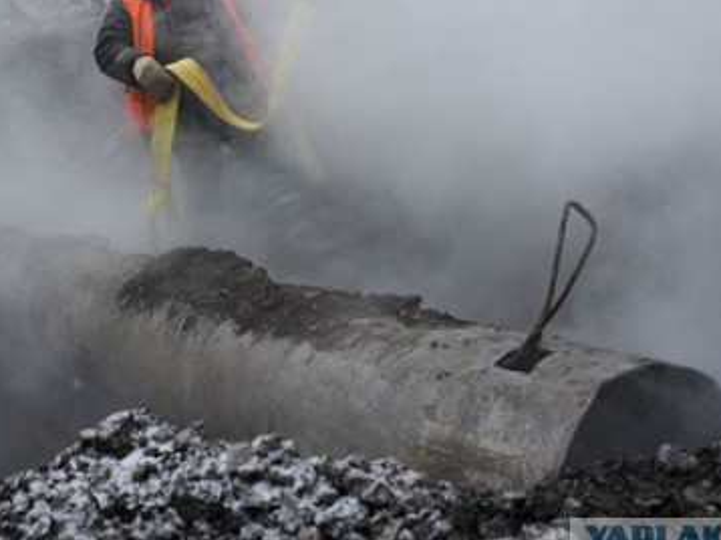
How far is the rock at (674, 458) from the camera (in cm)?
191.5
